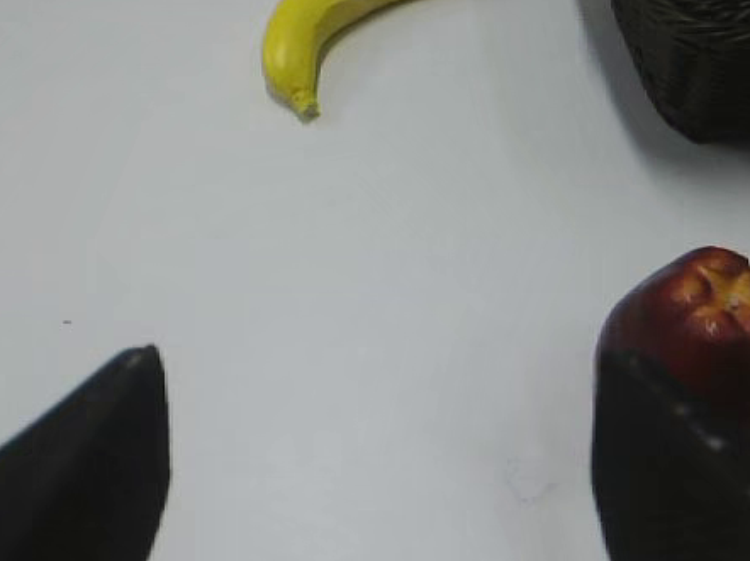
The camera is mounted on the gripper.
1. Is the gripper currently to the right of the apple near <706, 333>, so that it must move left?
no
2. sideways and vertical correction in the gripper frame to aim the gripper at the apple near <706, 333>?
right 11.9 cm and down 8.0 cm
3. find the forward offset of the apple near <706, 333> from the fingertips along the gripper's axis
~16.1 cm
